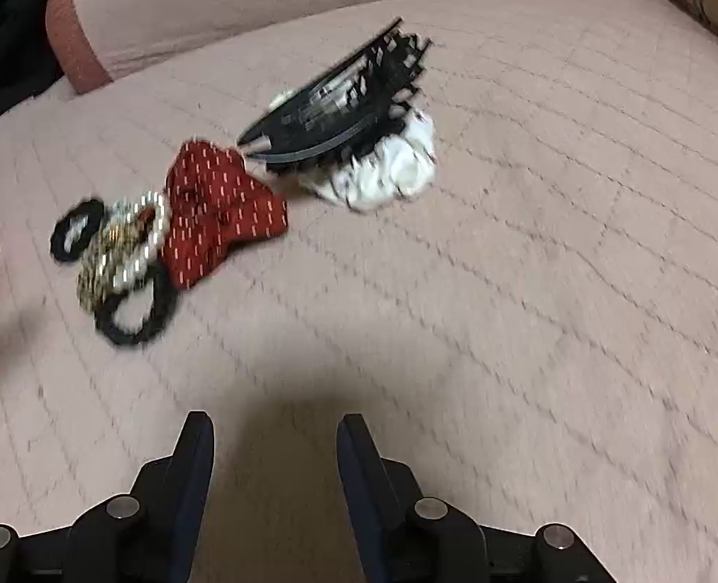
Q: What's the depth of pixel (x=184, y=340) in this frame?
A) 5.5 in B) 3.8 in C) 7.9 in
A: C) 7.9 in
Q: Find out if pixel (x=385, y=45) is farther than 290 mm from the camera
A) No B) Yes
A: A) No
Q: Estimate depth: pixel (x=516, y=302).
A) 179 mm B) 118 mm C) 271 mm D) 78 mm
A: A) 179 mm
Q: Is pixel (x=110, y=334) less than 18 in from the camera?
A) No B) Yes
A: B) Yes
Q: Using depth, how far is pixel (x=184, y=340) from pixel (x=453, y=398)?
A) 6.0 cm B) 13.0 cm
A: B) 13.0 cm
